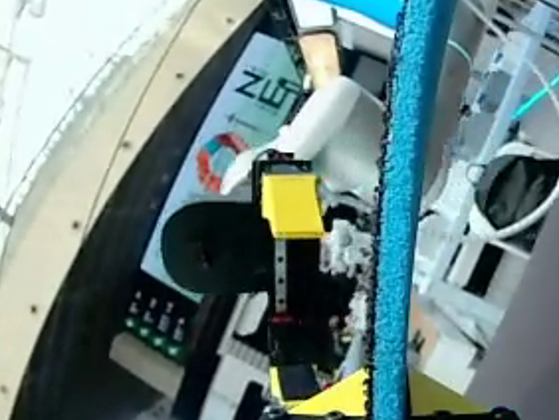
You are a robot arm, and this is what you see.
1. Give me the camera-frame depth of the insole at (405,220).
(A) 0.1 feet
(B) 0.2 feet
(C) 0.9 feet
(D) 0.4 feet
(B)
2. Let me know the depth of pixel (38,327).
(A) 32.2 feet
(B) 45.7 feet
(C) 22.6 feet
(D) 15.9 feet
(D)
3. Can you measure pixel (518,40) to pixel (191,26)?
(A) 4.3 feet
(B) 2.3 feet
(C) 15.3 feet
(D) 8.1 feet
(C)
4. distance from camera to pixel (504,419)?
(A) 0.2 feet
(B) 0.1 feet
(A)
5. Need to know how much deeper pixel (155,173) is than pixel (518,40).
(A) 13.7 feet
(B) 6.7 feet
(A)
